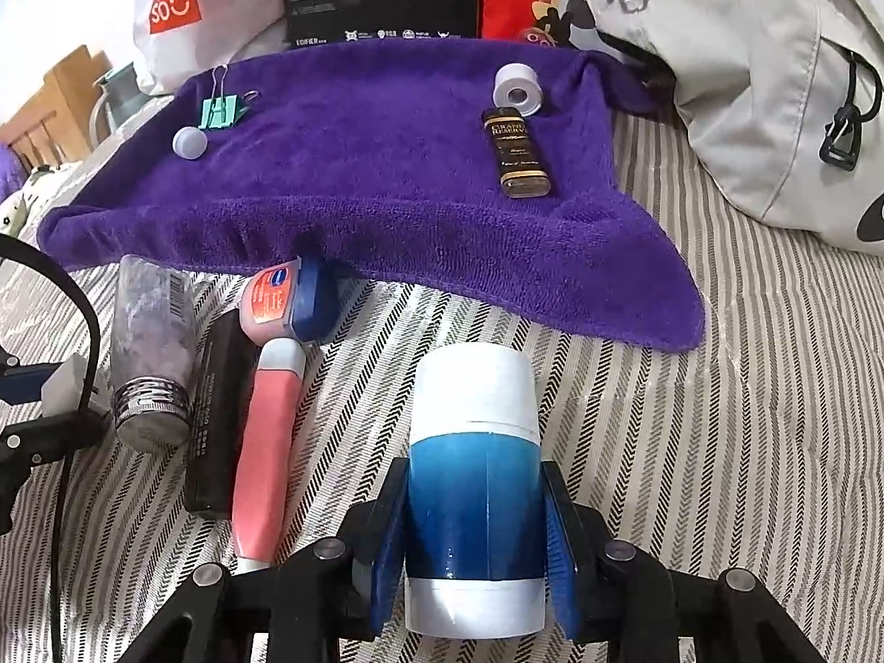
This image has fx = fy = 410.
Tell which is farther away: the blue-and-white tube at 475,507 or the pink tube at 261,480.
pink tube

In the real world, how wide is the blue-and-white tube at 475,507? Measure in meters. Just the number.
0.033

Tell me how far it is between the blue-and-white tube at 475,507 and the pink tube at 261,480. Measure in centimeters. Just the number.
7.0

